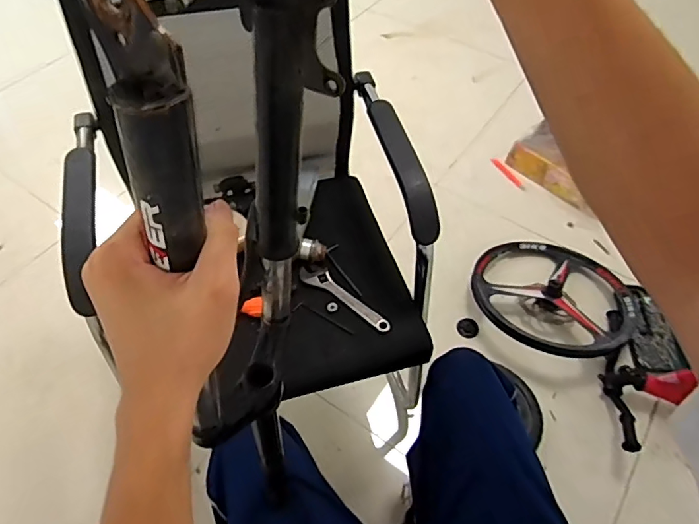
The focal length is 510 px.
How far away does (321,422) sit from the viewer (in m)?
1.206

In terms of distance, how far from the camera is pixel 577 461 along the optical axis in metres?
1.208

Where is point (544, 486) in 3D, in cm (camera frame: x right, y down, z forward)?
(24.6, 28.5, 66.1)

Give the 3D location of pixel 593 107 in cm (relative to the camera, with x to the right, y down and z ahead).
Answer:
(12.3, -7.8, 26.4)

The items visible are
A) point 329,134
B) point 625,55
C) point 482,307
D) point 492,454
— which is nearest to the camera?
point 625,55

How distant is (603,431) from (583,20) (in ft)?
3.928

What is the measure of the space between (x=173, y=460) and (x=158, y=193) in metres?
0.144

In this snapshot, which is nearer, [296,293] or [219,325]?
[219,325]

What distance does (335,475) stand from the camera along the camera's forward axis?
1.157m

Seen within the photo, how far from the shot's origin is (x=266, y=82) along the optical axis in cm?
31.3

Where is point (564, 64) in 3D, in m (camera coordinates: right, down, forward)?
(0.107, -0.098, 0.260)

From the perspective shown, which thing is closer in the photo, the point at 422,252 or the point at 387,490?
the point at 422,252

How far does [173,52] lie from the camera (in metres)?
0.202

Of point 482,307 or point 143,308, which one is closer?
point 143,308

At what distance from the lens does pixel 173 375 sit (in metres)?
0.267

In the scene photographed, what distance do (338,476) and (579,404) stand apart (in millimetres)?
610

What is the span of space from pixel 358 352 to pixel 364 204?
1.167ft

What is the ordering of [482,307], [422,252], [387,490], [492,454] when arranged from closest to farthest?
[492,454]
[422,252]
[387,490]
[482,307]

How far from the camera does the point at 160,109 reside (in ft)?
0.664

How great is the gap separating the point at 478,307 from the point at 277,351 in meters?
0.978

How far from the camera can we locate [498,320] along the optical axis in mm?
1306

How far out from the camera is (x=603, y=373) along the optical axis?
4.217ft

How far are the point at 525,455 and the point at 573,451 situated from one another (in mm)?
648
